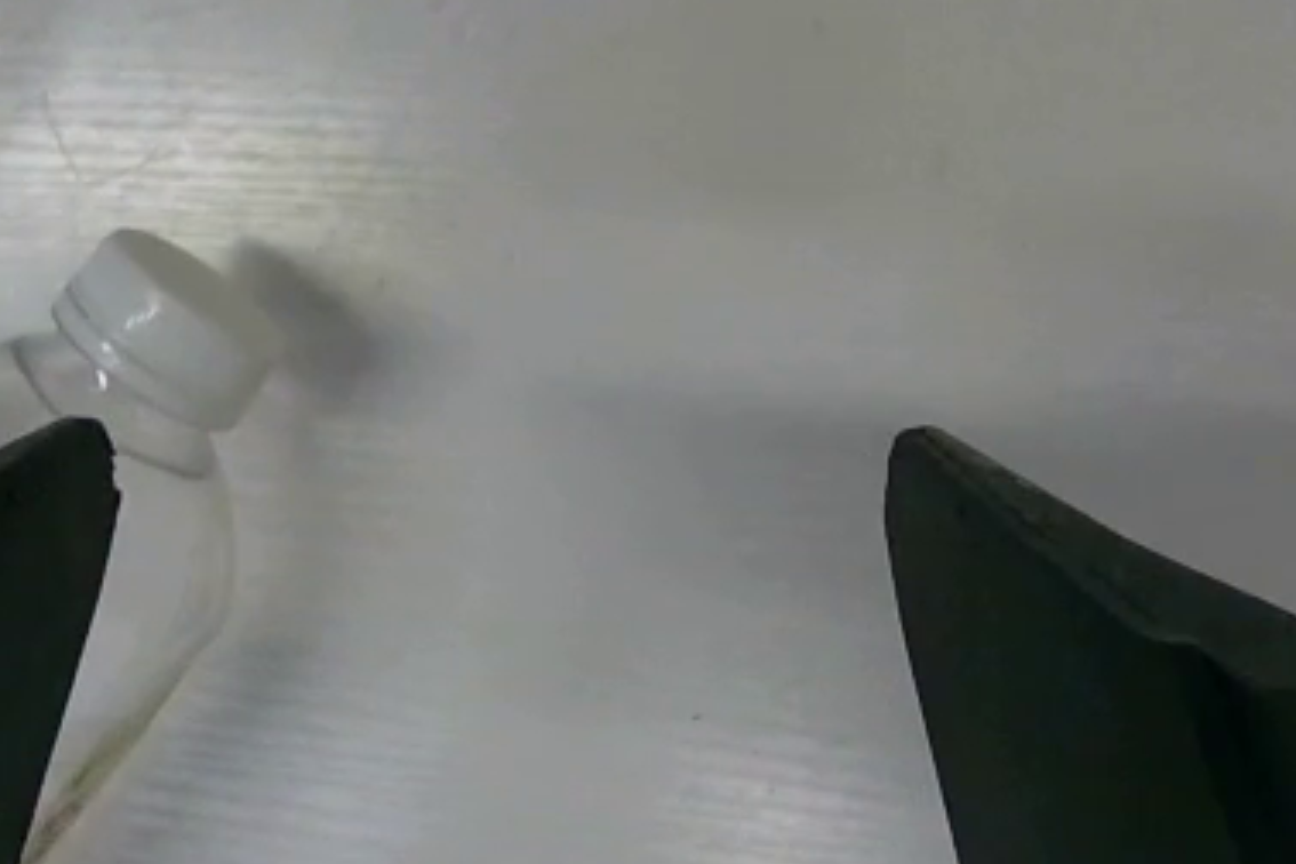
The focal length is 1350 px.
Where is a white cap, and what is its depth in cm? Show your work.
Location: (145, 306)
Opposite edges: (83, 266), (258, 387)
Size in pixels = √((258 - 83)² + (387 - 266)²) = 213 px
True size ≈ 3.8 cm
Depth = focal length · true size / size in pixels = 1350 · 3.8 / 213 = 24.1 cm
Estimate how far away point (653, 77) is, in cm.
28.3
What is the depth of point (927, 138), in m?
0.279
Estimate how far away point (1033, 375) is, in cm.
27.9
